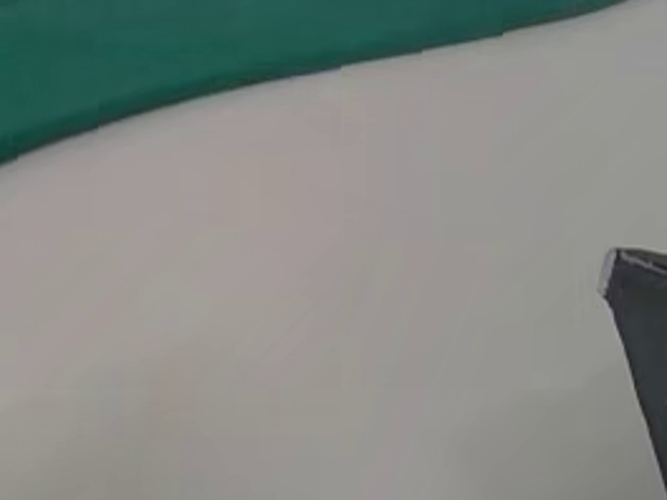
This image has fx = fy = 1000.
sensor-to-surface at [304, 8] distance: 20.4cm
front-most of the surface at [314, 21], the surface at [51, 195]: the surface at [51, 195]
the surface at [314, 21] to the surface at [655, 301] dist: 12.2cm
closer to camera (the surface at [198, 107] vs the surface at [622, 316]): the surface at [622, 316]
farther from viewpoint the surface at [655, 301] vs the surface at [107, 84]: the surface at [107, 84]
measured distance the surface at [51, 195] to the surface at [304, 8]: 6.9cm
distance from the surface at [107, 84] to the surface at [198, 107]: 1.8cm
